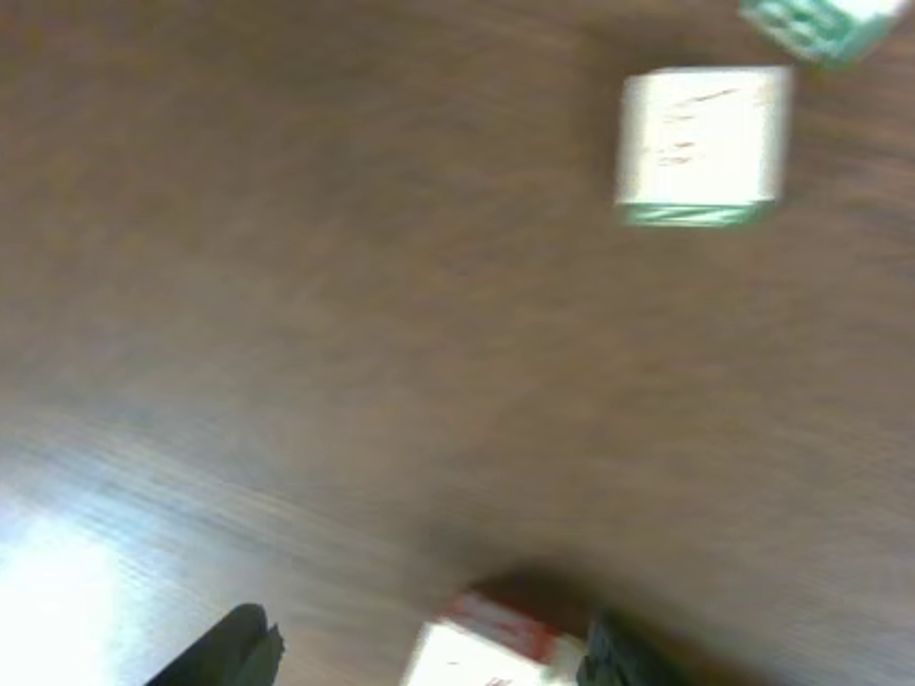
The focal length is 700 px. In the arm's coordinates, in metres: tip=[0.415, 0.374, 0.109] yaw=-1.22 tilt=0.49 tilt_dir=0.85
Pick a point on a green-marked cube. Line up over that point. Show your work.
Green-marked cube: pixel (704, 115)
Where the gripper would land: (521, 503)
Gap right in the picture ≈ 0.047 m
Gap up in the picture ≈ 0.098 m
Picture right, in the arm's axes = (cos(yaw), sin(yaw)) = (cos(-1.22), sin(-1.22)) = (0.344, -0.939)
Picture up, in the arm's axes = (-sin(yaw), cos(yaw)) = (0.939, 0.344)
Move = gap right * picture right + gap up * picture up = 0.047 * (0.344, -0.939) + 0.098 * (0.939, 0.344) = (0.108, -0.010) m
Target = tip + move = (0.415, 0.374) + (0.108, -0.010) = (0.523, 0.364) m
Distance to move = sqrt(0.108^2 + (-0.010)^2) = 0.108 m
Lined up already (within 0.02 m)? 0.108 >= 0.02, so no
